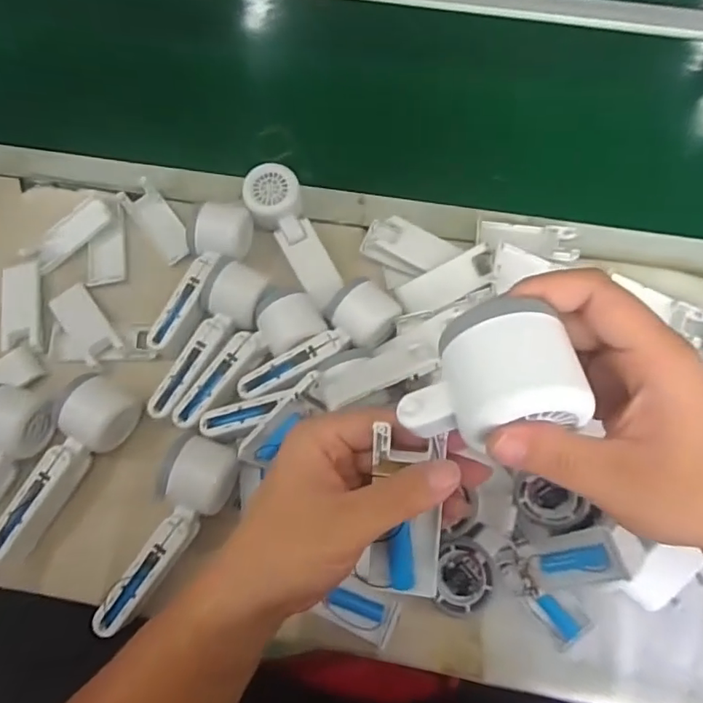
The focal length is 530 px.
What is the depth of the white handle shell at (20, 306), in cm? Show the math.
Opposite edges: (34, 260), (34, 350)
True size ≈ 9.3 cm
Apparent size = 350 - 260 = 90 px
Distance from the camera = focal length * true size / apparent size = 530 * 9.3 / 90 = 54.8 cm
